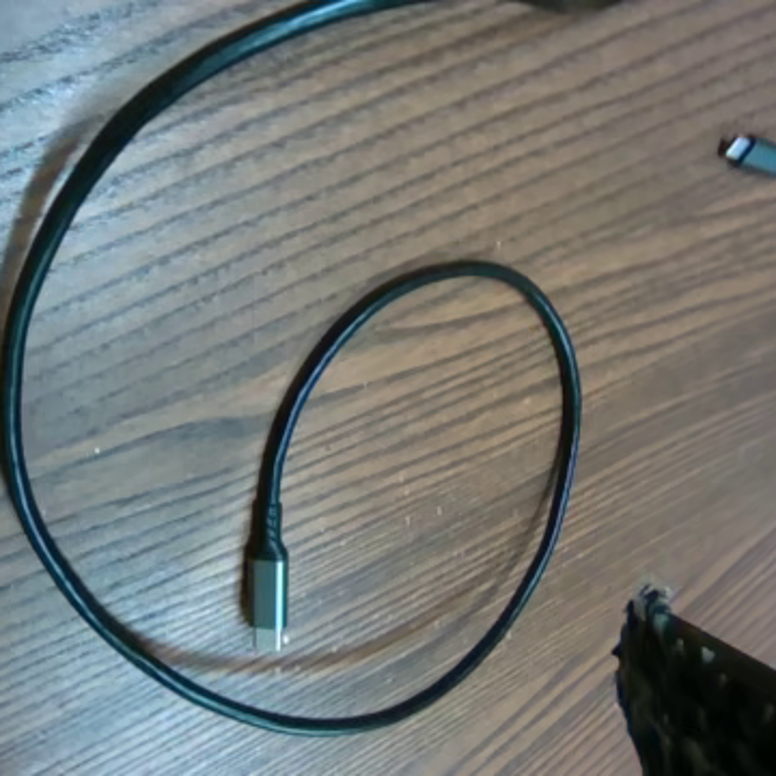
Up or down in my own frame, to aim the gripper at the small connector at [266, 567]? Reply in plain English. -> To aim directly at the small connector at [266, 567], the end effector must shift, in its own frame, down.
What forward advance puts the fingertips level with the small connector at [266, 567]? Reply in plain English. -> The fingertips would come level with the small connector at [266, 567] after a forward move of 3.4 inches.
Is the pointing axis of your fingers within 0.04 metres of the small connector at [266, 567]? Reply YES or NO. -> NO
